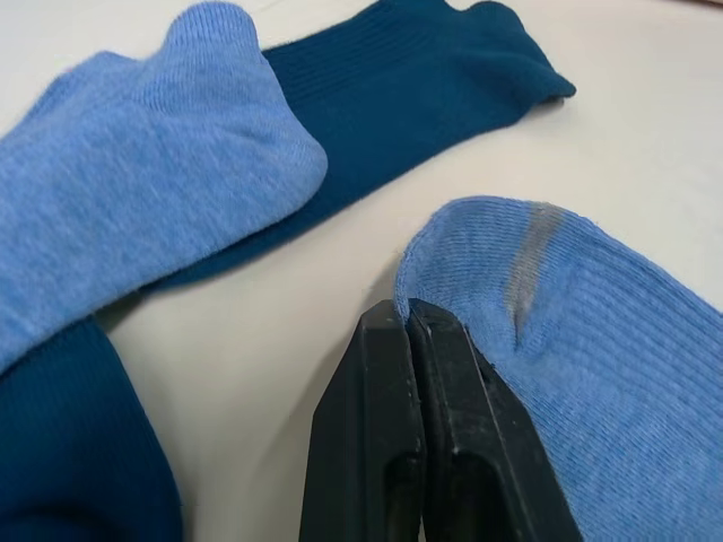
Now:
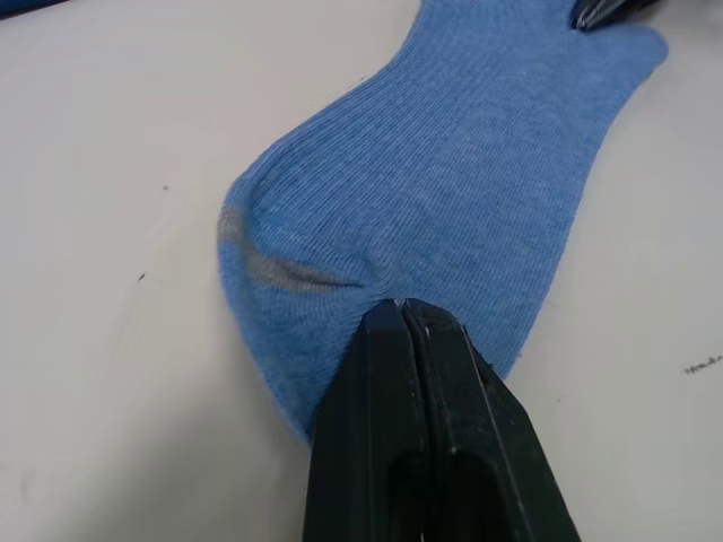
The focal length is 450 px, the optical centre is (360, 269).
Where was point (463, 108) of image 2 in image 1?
out of view
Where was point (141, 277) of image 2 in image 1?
out of view
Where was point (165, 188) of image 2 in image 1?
out of view
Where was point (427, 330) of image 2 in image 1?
on the gripper
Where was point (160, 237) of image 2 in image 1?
out of view
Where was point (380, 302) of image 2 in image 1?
moved
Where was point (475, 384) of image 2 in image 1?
on the gripper
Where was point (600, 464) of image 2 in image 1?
out of view
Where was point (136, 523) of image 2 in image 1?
out of view
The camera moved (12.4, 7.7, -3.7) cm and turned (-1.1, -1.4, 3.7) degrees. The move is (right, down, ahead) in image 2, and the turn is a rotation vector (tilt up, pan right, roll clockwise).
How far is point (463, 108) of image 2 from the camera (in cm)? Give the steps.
Match in image 1: out of view, so can't triangulate
Estimated depth ≈ 13.5 cm
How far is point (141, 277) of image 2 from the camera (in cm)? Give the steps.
Match in image 1: out of view, so can't triangulate
Estimated depth ≈ 10.3 cm
